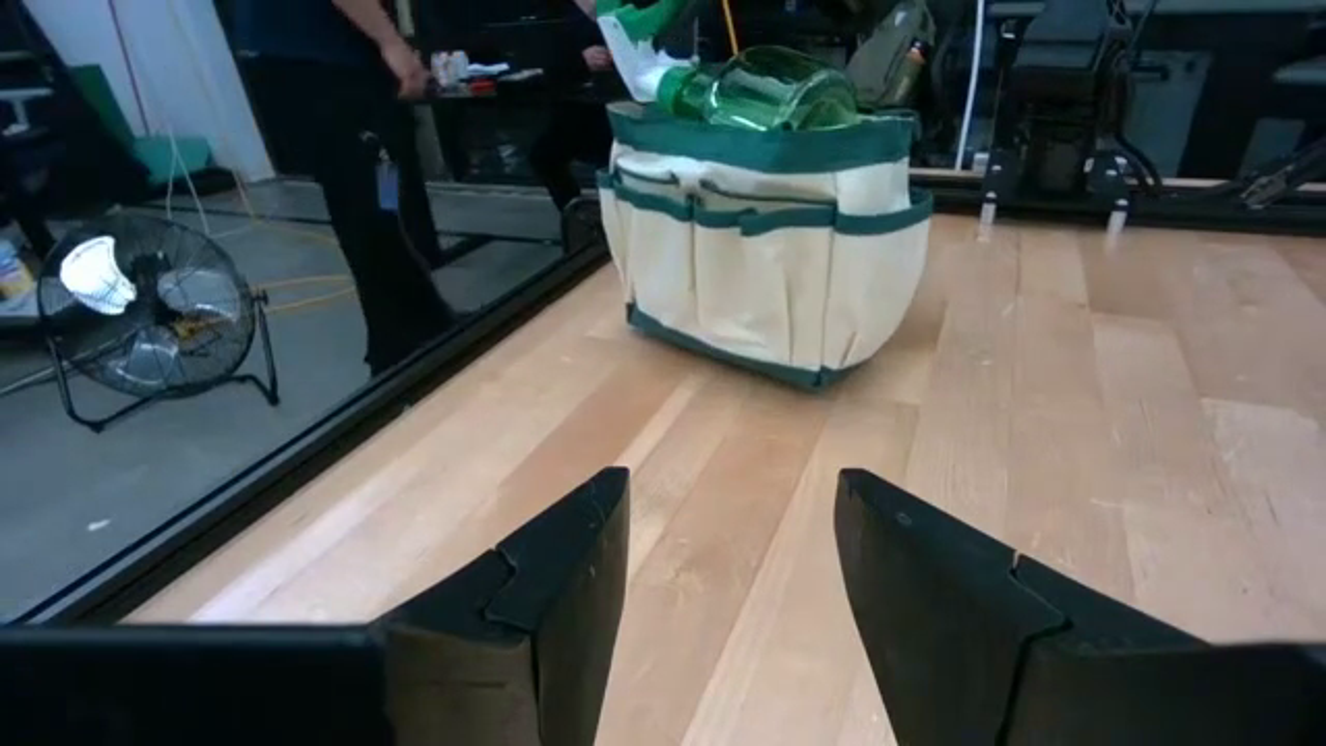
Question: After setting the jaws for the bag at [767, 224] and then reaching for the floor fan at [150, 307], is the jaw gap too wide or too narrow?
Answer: too narrow

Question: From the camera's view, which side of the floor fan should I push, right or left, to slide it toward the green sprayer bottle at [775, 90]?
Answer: left

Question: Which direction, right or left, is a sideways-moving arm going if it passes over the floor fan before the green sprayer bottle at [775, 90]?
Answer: right

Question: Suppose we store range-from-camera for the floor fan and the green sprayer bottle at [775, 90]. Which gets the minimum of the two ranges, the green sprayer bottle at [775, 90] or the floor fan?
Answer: the green sprayer bottle

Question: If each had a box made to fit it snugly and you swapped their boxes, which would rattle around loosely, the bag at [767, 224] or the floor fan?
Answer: the bag

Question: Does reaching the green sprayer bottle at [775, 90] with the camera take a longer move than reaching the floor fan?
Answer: no

